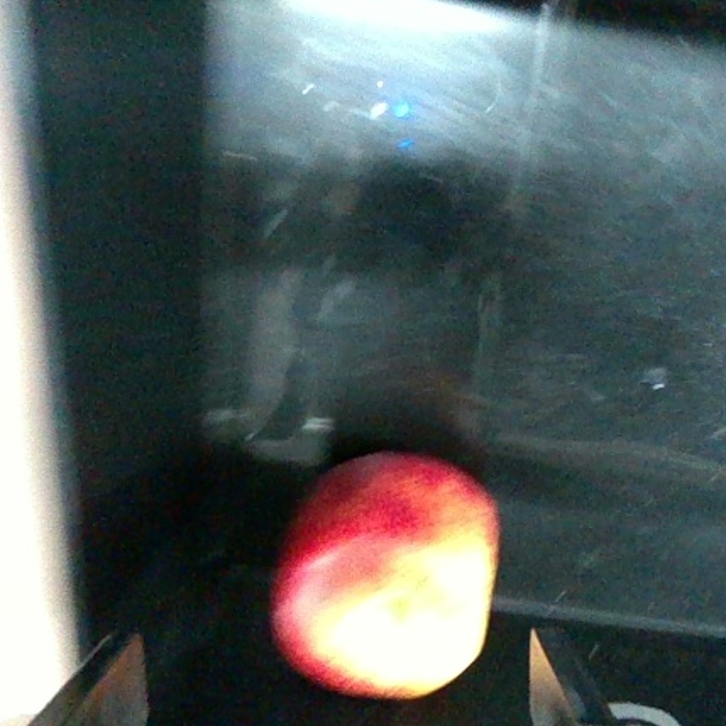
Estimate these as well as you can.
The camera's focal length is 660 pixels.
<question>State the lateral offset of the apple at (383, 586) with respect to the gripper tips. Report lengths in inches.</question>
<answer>0.4 right</answer>
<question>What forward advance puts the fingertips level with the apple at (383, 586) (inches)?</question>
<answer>1.3</answer>
